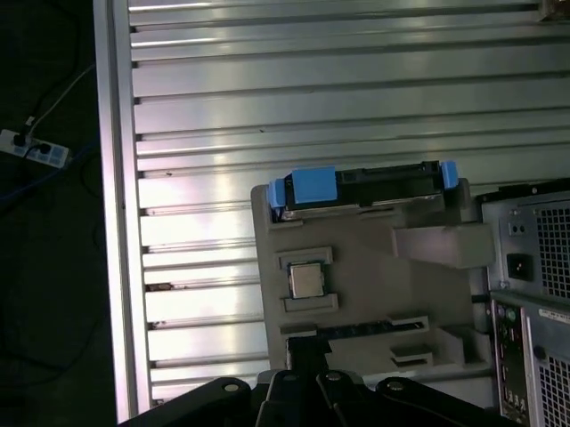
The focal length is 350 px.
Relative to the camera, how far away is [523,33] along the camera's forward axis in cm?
38.8

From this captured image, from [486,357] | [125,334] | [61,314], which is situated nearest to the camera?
[486,357]

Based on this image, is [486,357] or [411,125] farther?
[411,125]

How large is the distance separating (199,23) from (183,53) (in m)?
0.04

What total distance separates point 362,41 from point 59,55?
1259mm

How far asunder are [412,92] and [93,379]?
4.274 feet

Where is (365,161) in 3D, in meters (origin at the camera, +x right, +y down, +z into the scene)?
(0.088, -0.062, 0.379)

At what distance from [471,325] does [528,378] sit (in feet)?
0.22

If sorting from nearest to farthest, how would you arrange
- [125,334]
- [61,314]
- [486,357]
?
[486,357] → [125,334] → [61,314]

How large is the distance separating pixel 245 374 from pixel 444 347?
20.6 cm

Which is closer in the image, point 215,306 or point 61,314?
point 215,306

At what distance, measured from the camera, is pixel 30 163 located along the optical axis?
3.867ft

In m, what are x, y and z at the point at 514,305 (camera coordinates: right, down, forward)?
(0.217, 0.082, 0.328)

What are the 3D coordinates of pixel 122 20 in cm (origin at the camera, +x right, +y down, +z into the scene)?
(-17.4, -21.5, 37.6)

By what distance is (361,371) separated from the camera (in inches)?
14.23

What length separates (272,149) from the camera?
0.38m

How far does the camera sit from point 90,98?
1208mm

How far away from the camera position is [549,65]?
15.24 inches

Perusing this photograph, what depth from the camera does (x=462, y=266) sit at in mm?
230

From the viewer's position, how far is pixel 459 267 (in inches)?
9.12

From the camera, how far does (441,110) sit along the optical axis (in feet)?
1.26

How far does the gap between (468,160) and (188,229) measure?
1.018ft

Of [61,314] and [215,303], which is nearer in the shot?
[215,303]
